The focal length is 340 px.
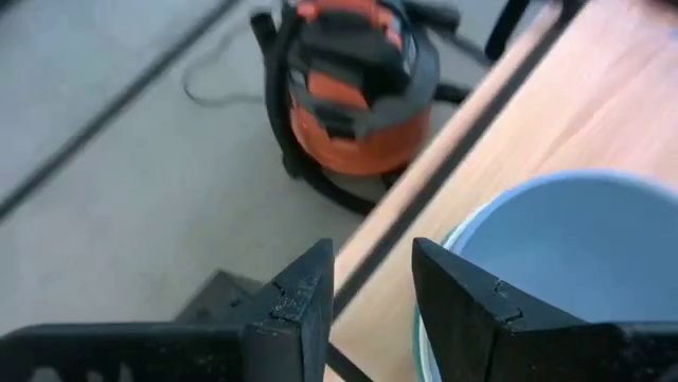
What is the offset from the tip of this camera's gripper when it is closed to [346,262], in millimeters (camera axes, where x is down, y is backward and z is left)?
(51, -246, 5)

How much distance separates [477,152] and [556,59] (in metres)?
0.123

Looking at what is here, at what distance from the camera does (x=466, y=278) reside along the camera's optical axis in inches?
2.99

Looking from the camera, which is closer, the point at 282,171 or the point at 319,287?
the point at 319,287

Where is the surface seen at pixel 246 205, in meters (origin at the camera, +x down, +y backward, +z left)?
(0.041, -1.306, 0.364)

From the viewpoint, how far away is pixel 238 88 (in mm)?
1495

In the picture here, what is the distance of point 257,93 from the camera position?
4.852 ft

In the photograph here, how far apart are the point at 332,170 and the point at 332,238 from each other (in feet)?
0.804

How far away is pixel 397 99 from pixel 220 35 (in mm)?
1097

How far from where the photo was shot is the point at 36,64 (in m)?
1.596

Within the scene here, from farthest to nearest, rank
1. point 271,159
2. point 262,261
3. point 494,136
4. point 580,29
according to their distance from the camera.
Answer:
point 271,159
point 262,261
point 580,29
point 494,136

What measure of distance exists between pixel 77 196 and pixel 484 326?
1.689 metres

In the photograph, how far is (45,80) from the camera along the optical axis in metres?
1.562

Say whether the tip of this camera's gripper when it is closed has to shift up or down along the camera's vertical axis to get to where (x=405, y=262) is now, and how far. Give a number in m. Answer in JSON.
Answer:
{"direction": "down", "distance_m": 0.031}

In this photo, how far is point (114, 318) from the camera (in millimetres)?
1187

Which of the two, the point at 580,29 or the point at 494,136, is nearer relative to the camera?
the point at 494,136

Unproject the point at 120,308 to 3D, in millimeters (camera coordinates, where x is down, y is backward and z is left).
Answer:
(401, -1198, 783)

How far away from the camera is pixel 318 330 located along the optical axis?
75 mm

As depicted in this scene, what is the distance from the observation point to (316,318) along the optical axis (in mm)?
72

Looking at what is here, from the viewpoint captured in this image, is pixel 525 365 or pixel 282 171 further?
pixel 282 171

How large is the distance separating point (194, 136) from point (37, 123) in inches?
28.55

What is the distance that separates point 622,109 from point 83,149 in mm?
1759

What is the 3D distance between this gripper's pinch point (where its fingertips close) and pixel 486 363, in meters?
0.051

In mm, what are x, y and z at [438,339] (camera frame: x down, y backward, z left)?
(36, -85, -24)

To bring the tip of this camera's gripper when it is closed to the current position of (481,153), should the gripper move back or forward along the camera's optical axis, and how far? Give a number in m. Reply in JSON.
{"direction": "forward", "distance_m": 0.170}

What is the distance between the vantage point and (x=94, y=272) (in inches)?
49.16

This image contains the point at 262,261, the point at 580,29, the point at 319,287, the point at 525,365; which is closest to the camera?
the point at 525,365
